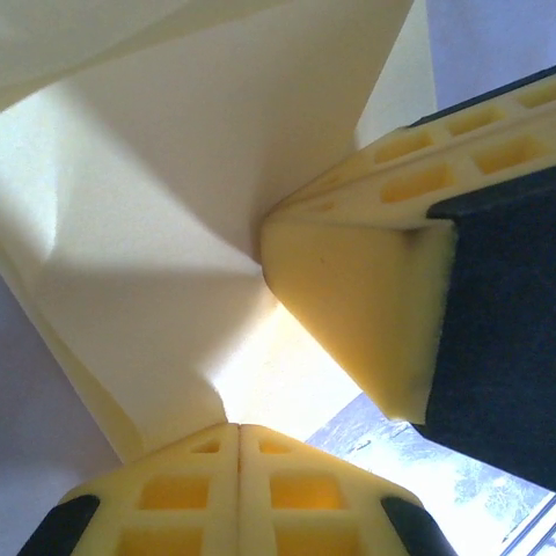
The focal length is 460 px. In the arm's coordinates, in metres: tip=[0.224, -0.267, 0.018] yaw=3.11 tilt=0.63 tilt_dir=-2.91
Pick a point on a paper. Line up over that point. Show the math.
Paper: pixel (116, 185)
Where the gripper would land: (225, 435)
Error right in the picture ≈ -0.020 m
Error up in the picture ≈ 0.053 m
Picture right, in the arm's axes = (cos(yaw), sin(yaw)) = (cos(3.11), sin(3.11)) = (-1.000, 0.032)
Picture up, in the arm's axes = (-sin(yaw), cos(yaw)) = (-0.032, -1.000)
Move = error right × picture right + error up × picture up = -0.020 × (-1.000, 0.032) + 0.053 × (-0.032, -1.000) = (0.018, -0.054) m
New position = tip + move = (0.224, -0.267) + (0.018, -0.054) = (0.242, -0.321) m
Distance to move = √(0.018² + (-0.054)²) = 0.057 m
Lined up to begin with (within 0.02 m)? 0.057 ≥ 0.02, so no
